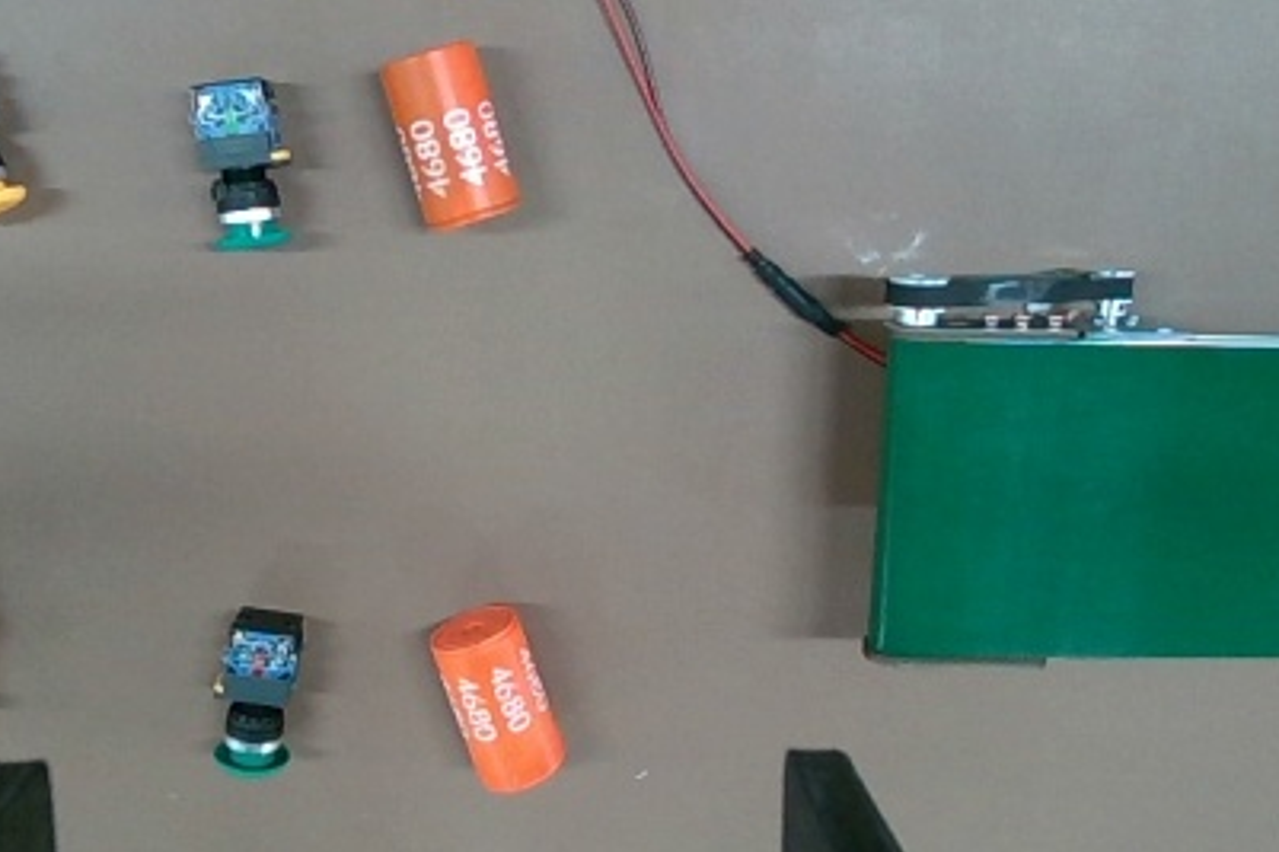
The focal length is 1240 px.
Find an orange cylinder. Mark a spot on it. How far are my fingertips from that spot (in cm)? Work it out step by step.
Where the fingertips would meet: pixel (426, 784), depth ≈ 16.4 cm
Orange cylinder: pixel (489, 678), depth ≈ 59.9 cm
Ahead = object depth − fingertip depth = 59.9 − 16.4 = 43.5 cm
Right of the fingertips ≈ 0.3 cm
Down from the fingertips ≈ 11.3 cm
Distance = √(ahead² + right² + down²) = √(43.5² + 0.3² + 11.3²) = 44.9 cm
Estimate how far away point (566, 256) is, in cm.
60.5
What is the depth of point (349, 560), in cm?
63.4
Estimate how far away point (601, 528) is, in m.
0.630
